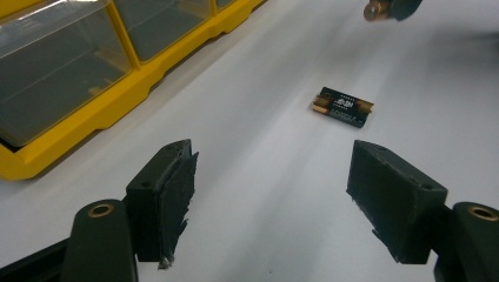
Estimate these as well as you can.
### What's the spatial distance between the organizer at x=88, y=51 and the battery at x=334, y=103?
0.214 m

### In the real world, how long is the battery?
0.050 m

